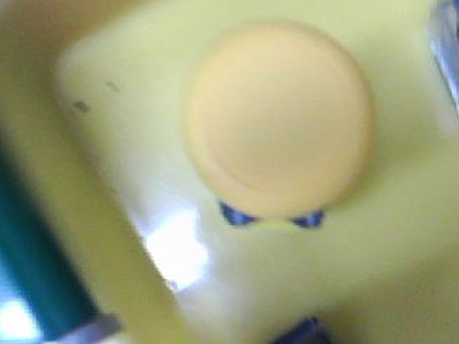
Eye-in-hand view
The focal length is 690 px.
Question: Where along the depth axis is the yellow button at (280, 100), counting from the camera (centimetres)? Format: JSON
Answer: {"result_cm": 14}

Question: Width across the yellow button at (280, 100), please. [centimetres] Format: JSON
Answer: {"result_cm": 4}

